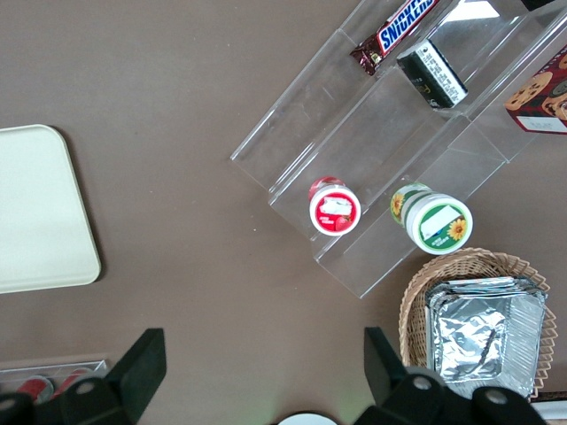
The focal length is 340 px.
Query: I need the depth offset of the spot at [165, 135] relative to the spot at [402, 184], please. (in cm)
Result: 13.4
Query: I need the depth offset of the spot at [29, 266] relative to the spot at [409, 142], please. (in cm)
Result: 15.6
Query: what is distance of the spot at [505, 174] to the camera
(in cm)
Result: 52.5
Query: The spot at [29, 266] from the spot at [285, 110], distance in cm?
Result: 50.8
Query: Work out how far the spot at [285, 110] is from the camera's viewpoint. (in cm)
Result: 50.4
